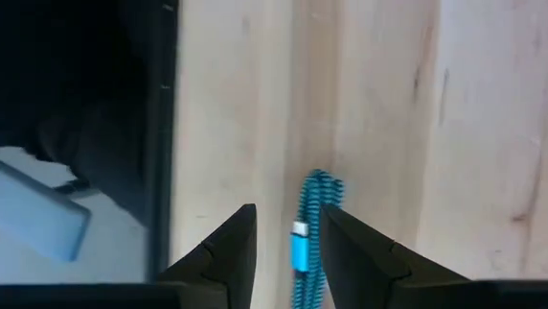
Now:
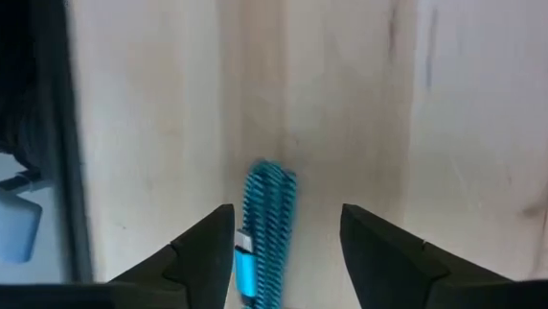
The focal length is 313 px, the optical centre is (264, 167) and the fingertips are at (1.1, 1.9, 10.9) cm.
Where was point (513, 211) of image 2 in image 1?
[504, 216]
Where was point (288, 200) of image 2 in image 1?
[335, 198]
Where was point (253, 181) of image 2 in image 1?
[308, 184]
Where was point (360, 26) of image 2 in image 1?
[393, 80]
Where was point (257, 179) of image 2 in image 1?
[314, 182]
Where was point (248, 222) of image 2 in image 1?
[304, 213]
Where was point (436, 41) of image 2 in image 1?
[448, 94]
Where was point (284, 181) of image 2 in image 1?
[332, 185]
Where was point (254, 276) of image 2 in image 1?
[307, 255]
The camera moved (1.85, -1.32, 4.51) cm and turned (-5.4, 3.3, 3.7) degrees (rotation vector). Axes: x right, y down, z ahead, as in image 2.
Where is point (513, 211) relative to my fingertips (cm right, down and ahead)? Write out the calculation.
Same point in image 1: (504, 216)
Lens distortion: small
Without the rotation = (504, 216) rotated by (5.4, -3.3, -3.7) degrees = (476, 171)
Parallax in y = 171 - 211 = -40 px
Pixels from centre = 171 - 167 = 4 px
Depth = (focal length * move down - pixels from centre * move ahead) / parallax = (313 * (-1.32) - 4 * 4.51) / (-40) = (-413.16 - 18.04) / (-40) = -431.2 / (-40) = 10.8 cm
Right of the camera = (x - centre x) * depth / focal length = (513 - 264) * 10.8 / 313 = 8.6 cm
Down from the camera = (y - centre y) * depth / focal length = (211 - 167) * 10.8 / 313 = 1.5 cm
Offset = (right, down, depth) - fingertips = (8.6, 1.5, 10.8) - (1.1, 1.9, 10.9) = (7.5, -0.4, -0.1) cm
Between the fingers? no
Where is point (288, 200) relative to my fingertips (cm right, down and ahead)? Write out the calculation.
Same point in image 1: (335, 198)
Lens distortion: small
Without the rotation = (335, 198) rotated by (5.4, -3.3, -3.7) degrees = (317, 164)
Parallax in y = 164 - 200 = -36 px
Pixels from centre = 164 - 167 = -3 px
Depth = (focal length * move down - pixels from centre * move ahead) / parallax = (313 * (-1.32) - (-3) * 4.51) / (-36) = (-413.16 - (-13.53)) / (-36) = -399.63 / (-36) = 11.1 cm
Right of the camera = (x - centre x) * depth / focal length = (288 - 264) * 11.1 / 313 = 0.9 cm
Down from the camera = (y - centre y) * depth / focal length = (200 - 167) * 11.1 / 313 = 1.2 cm
Offset = (right, down, depth) - fingertips = (0.9, 1.2, 11.1) - (1.1, 1.9, 10.9) = (-0.2, -0.7, 0.2) cm
Between the fingers? yes
